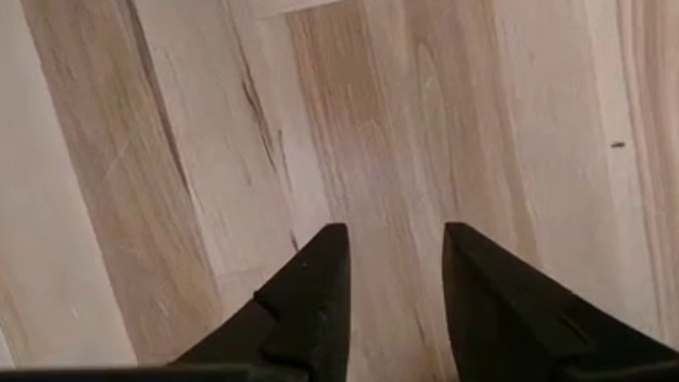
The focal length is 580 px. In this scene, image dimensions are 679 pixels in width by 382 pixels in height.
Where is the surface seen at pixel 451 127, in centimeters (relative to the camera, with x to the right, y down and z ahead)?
(4.7, -2.7, 24.0)

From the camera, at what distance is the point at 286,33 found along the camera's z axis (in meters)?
0.23

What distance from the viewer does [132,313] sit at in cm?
25.8

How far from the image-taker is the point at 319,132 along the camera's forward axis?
0.785 ft

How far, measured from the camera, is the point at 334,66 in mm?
233

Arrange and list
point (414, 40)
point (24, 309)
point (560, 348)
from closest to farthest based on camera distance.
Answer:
point (560, 348)
point (414, 40)
point (24, 309)

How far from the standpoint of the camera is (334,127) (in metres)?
0.24

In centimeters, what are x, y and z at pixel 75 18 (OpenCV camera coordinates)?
(-10.5, -6.8, 22.6)

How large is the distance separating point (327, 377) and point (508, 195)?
19.3cm

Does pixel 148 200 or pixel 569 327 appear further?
pixel 148 200

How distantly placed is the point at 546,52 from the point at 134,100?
16.9 cm

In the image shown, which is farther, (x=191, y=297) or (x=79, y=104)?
(x=191, y=297)

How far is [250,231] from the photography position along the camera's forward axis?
0.25m

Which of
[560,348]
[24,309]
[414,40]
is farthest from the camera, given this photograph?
[24,309]

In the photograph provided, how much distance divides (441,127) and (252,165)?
0.08m

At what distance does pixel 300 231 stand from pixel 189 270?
51 mm

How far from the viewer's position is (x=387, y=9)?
0.23 meters

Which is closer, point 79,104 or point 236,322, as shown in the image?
point 236,322

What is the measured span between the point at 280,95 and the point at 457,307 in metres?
0.16

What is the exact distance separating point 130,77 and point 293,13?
71 mm

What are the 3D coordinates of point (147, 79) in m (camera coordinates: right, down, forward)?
(-0.078, -0.045, 0.232)

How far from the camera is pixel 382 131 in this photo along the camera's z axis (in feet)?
0.79

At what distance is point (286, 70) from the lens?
23.3cm
